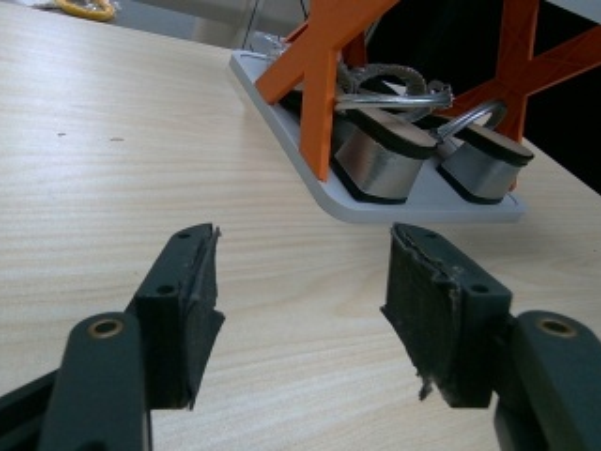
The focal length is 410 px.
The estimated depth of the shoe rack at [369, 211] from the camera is 292 mm.
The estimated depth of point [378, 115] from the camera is 291 mm.
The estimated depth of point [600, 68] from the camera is 1072 mm.
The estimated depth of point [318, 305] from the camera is 223 mm.
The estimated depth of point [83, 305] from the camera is 168 mm.
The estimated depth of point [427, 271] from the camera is 85 mm.
